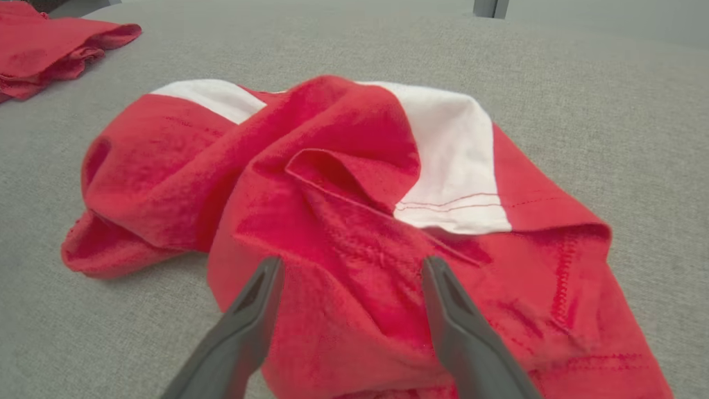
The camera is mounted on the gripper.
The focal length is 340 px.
When the spot at pixel [470, 177] and the spot at pixel [91, 109] are compared by distance to the camera, the closer is the spot at pixel [470, 177].
In camera coordinates, the spot at pixel [134, 158] has a depth of 5.8 inches.
The spot at pixel [290, 242] lies at a distance from the spot at pixel [143, 180] of about 3.0 inches.
